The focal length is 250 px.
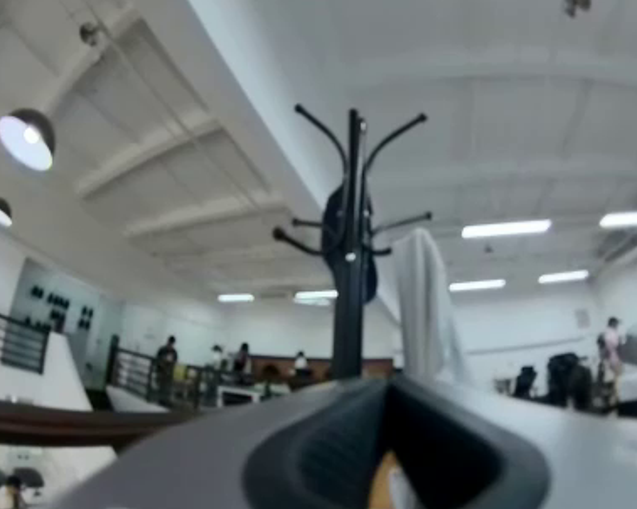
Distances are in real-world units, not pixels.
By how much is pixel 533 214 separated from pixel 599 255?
102.85 inches

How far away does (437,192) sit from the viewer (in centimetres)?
349.7

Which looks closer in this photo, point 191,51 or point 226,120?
point 191,51

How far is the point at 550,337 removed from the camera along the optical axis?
157.47 inches

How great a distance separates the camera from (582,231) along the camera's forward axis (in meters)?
3.333

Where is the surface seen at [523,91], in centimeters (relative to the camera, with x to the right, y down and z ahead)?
(208.3, -180.2, 185.7)

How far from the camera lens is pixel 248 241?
17.286ft

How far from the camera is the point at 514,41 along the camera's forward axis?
145.5 cm

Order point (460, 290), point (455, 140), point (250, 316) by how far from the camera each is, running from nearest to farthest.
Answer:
point (455, 140) → point (460, 290) → point (250, 316)

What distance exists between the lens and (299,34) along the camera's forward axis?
1493mm

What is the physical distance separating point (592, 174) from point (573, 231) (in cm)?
174.0

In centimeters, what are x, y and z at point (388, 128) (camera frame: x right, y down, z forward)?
(77.4, -150.5, 274.5)

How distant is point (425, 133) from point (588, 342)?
5.921 metres

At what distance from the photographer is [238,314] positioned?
7019 mm

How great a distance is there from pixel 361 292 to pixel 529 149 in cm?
363.9

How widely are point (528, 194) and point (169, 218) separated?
21.262 ft

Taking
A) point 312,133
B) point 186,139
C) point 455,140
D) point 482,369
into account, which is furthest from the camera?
point 482,369

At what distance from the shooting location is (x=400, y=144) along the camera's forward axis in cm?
290.3

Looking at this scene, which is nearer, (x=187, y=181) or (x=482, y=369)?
(x=187, y=181)

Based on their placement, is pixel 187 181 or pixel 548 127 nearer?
pixel 548 127

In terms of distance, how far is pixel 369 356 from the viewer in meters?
5.993

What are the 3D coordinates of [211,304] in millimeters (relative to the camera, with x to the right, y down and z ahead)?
(-3022, 1370, 7138)

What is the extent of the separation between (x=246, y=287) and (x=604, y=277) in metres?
9.000
